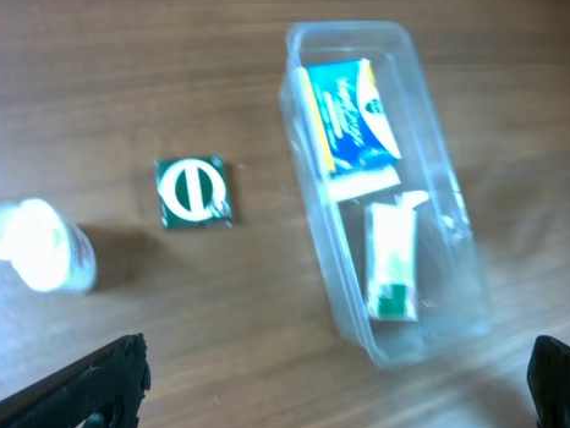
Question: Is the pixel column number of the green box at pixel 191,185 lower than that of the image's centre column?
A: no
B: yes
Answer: B

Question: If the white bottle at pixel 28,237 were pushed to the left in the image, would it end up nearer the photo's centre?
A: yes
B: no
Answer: B

